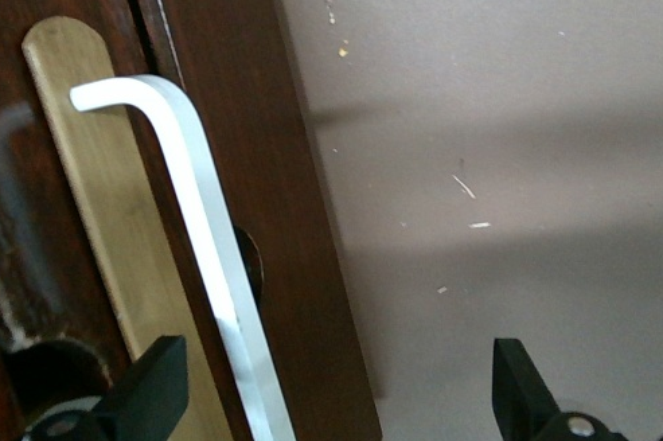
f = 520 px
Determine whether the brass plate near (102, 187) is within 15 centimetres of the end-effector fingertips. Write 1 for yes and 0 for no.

1

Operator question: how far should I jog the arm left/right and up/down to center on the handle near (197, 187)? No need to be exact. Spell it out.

left: four centimetres and up: five centimetres

